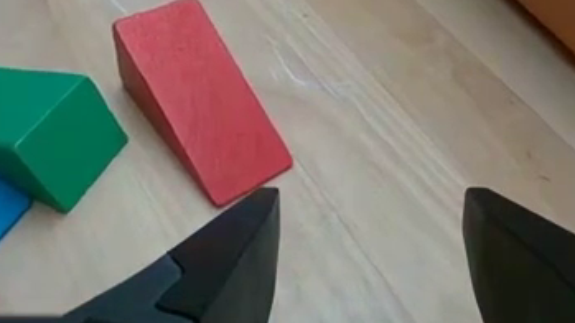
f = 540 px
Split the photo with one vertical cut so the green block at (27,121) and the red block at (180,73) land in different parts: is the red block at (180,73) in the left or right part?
Right
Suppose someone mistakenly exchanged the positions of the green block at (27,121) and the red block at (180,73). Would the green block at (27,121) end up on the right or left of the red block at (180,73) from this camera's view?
Right
